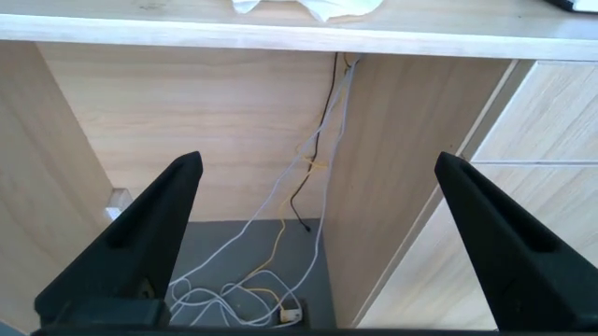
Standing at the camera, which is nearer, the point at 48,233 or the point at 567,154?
the point at 567,154

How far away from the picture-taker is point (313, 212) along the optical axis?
122.2cm

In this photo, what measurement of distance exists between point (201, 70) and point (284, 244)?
0.69m

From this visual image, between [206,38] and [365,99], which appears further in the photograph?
[365,99]

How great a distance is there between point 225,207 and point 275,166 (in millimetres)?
291

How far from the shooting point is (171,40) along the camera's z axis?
0.23 meters

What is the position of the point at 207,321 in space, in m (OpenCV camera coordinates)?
(-0.285, 0.479, 1.001)

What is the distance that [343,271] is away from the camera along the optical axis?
0.90 metres

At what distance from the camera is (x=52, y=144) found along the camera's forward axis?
2.516ft

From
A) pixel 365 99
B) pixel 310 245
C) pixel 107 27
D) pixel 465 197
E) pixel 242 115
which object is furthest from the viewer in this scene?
pixel 310 245

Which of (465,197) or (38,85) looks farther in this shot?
(38,85)

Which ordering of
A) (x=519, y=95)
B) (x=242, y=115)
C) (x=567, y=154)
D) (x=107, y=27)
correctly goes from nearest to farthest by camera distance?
(x=107, y=27) < (x=519, y=95) < (x=567, y=154) < (x=242, y=115)

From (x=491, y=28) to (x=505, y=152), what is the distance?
189mm

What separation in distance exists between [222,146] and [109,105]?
32.2cm

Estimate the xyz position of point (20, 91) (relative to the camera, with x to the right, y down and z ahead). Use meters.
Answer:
(-0.601, -0.183, 0.669)

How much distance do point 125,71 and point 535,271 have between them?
89.1 centimetres

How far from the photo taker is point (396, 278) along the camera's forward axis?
57.8cm

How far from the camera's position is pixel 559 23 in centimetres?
26.0

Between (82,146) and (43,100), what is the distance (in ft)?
0.59

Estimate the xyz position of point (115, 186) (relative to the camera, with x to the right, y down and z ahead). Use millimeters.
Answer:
(-624, 39, 1062)

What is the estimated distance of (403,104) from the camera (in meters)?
0.52

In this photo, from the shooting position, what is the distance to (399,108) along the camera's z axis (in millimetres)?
532

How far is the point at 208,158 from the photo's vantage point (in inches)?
39.17
